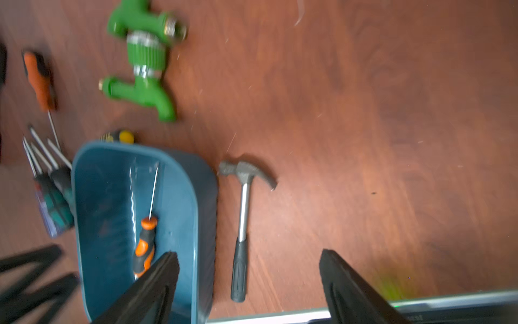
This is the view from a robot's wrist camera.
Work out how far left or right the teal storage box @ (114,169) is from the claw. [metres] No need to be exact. Left by 0.19 m.
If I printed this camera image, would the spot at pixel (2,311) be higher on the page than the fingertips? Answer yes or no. No.
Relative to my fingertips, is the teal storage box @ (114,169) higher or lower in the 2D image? Higher.
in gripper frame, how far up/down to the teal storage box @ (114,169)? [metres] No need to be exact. Down by 0.03 m.
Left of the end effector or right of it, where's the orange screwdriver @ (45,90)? Left.
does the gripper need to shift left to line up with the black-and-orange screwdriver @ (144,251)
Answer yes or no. Yes.
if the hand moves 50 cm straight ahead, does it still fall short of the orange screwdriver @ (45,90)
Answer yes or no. No.
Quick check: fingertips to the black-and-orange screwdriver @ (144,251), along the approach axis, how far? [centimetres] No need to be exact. 10 cm.
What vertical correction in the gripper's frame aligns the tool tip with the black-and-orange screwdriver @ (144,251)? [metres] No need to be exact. Down by 0.12 m.
